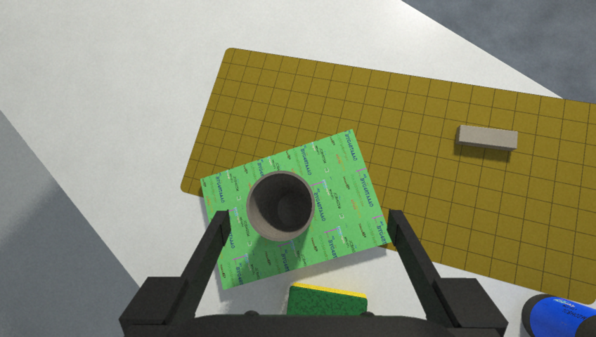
Check whether the distance from the camera to the book at (332, 223) is below 30 inches. Return JSON.
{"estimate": true}

If you measured from the camera, would point (227, 65) or the cup at (280, 206) be closer? Return JSON.
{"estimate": "cup at (280, 206)"}

i need the depth for point (105, 37)
Report lengths in inches. Return JSON.
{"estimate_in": 19.2}

